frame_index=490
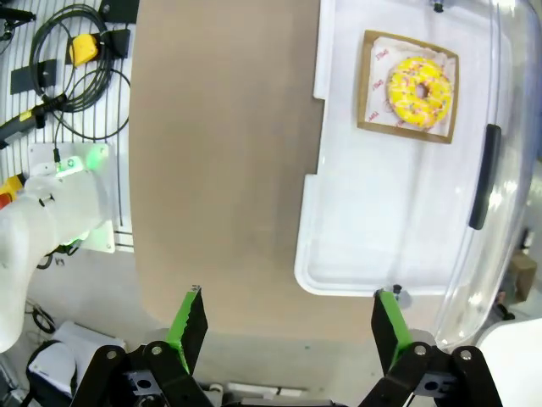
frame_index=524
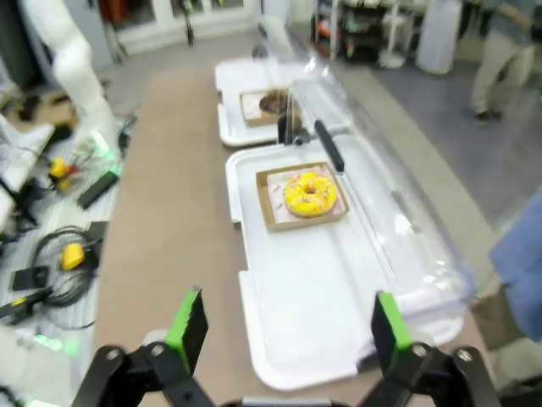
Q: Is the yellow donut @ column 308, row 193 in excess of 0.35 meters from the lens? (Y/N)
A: Y
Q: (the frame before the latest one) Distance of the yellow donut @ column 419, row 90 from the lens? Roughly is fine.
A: 0.35 meters
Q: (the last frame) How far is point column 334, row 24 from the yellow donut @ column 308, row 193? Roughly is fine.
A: 2.89 meters
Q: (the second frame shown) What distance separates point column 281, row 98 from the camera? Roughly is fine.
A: 0.75 meters
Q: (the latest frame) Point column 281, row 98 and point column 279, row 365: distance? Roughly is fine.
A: 0.62 meters
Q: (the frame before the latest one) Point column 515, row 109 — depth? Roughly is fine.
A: 0.35 meters
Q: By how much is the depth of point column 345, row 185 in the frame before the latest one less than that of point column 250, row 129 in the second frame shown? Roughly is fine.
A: 0.29 meters
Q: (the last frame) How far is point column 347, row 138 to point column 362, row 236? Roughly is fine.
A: 0.19 meters
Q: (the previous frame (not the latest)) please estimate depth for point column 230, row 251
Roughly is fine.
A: 0.46 meters
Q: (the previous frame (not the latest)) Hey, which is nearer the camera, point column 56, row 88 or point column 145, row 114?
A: point column 145, row 114
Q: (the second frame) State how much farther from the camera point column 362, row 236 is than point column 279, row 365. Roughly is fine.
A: 0.13 meters
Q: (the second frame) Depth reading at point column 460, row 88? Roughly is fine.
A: 2.60 meters
